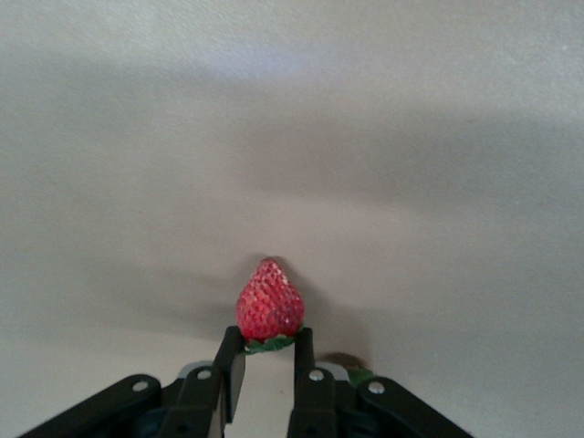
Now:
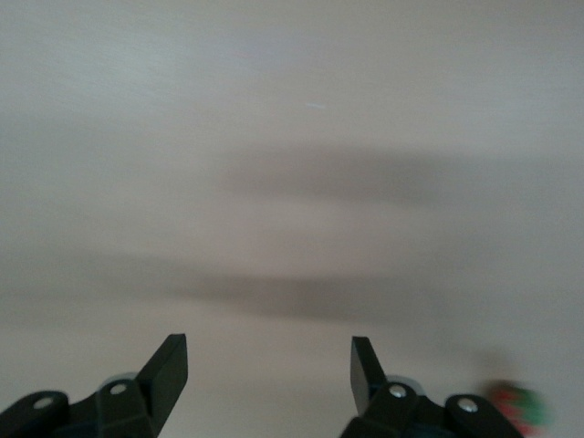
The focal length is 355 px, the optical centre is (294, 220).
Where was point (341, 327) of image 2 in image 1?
[69, 249]
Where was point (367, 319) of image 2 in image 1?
[104, 242]
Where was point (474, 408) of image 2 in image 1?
on the gripper
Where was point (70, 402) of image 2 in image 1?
on the gripper
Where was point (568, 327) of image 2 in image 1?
[429, 286]
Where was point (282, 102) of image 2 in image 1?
out of view
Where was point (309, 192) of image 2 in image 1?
out of view
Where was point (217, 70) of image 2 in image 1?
out of view
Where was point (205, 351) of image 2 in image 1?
out of view
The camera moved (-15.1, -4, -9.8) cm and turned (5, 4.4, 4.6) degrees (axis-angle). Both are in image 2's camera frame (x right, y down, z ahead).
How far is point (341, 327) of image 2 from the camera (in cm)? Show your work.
In image 1: (69, 249)
Lens distortion: small
With the camera's turn undone = (69, 249) rotated by (-5, -4.4, -4.6) degrees = (30, 303)
Shift in x = 30 - 341 = -311 px
Pixels from centre = 30 - 294 = -264 px
Depth = (focal length * move right - pixels from centre * move ahead) / shift = (355 * (-15.1) - (-264) * (-9.8)) / (-311) = (-5360.5 - 2587.2) / (-311) = -7947.7 / (-311) = 25.6 cm
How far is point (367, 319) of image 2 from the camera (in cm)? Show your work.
In image 1: (104, 242)
Lens distortion: small
With the camera's turn undone = (104, 242) rotated by (-5, -4.4, -4.6) degrees = (69, 292)
Shift in x = 69 - 367 = -298 px
Pixels from centre = 69 - 294 = -225 px
Depth = (focal length * move right - pixels from centre * move ahead) / shift = (355 * (-15.1) - (-225) * (-9.8)) / (-298) = (-5360.5 - 2205) / (-298) = -7565.5 / (-298) = 25.4 cm
